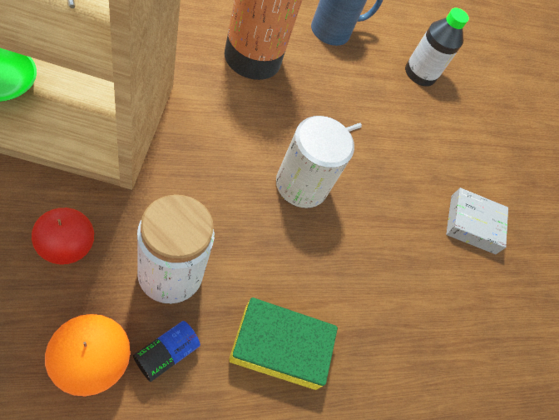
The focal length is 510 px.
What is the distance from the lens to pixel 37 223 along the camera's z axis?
1.800 ft

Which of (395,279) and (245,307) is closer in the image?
(245,307)

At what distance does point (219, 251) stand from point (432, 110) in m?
0.439

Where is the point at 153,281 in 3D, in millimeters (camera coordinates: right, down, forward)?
(-128, 72, 532)

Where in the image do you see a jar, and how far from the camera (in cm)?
(173, 247), 47.9 cm

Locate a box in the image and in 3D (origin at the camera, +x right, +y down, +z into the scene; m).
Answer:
(477,221), at (0.280, 0.016, 0.714)

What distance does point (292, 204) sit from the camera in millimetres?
682

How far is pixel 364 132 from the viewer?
2.548ft

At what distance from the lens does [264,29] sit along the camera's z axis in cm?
68.9

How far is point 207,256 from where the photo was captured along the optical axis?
51.3 cm

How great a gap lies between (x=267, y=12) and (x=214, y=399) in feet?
1.548

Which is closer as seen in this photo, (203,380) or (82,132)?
(203,380)

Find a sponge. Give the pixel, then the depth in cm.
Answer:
[284,344], 56.3 cm

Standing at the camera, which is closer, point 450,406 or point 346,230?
point 450,406

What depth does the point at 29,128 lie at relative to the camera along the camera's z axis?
0.633 metres

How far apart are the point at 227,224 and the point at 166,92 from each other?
0.198 metres

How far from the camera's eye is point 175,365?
1.832 ft

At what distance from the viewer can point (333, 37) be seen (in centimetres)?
83.3

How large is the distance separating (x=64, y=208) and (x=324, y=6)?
49.7cm

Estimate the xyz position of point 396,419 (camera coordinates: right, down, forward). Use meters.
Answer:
(0.134, 0.240, 0.585)
